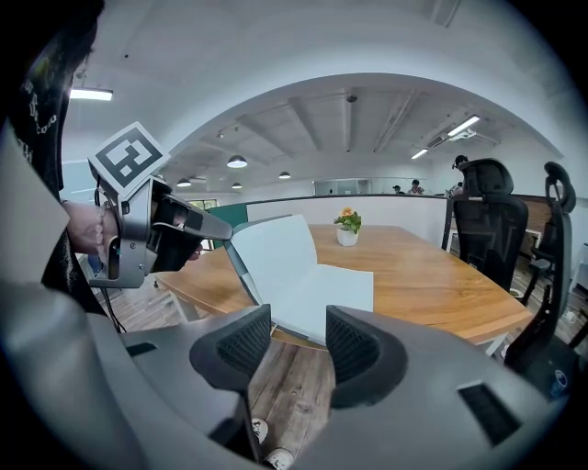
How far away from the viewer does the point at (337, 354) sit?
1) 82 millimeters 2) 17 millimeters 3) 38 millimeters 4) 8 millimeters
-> 1)
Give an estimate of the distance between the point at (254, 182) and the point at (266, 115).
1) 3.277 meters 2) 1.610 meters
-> 1)
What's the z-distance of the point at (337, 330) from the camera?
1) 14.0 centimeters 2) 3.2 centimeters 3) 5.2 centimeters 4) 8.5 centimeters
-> 4)
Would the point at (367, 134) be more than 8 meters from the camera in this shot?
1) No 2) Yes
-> 1)
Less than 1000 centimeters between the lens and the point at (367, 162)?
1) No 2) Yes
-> 2)
